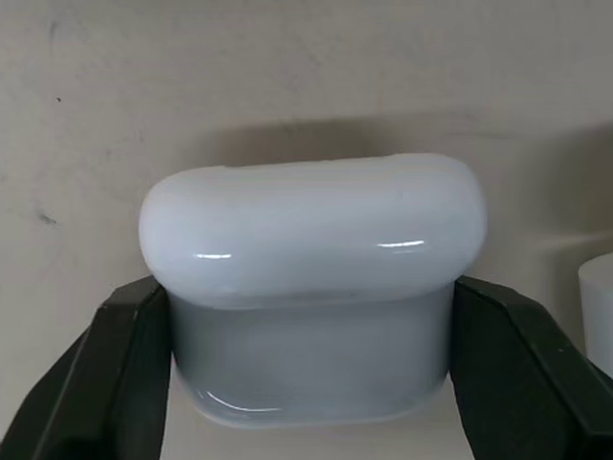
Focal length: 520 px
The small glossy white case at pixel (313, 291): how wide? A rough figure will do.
It measures about 5cm.
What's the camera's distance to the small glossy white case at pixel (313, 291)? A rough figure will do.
Maybe 8cm.
